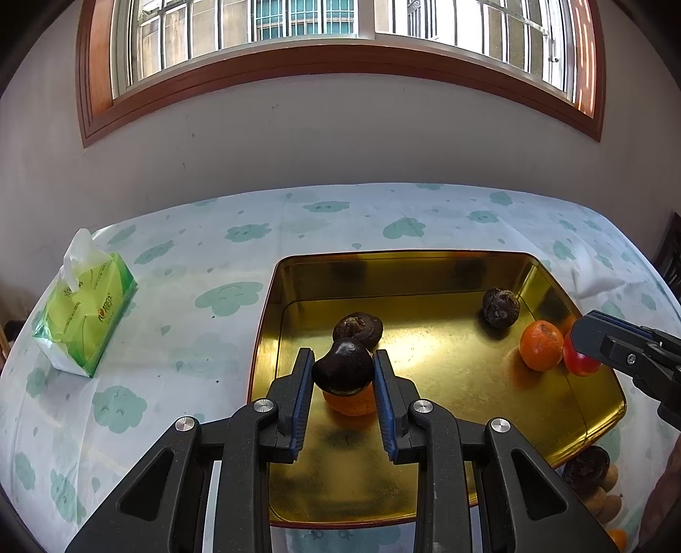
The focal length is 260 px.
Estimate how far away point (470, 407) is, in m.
0.150
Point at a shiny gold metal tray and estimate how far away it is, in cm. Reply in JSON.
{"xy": [426, 296], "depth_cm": 23.1}
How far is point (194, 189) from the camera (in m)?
0.521
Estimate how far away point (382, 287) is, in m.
0.223
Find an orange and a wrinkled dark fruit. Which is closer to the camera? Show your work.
Orange: pixel (540, 346), depth ≈ 15.2 cm
Wrinkled dark fruit: pixel (344, 371), depth ≈ 10.6 cm
Depths: 10.6 < 15.2
Answer: wrinkled dark fruit
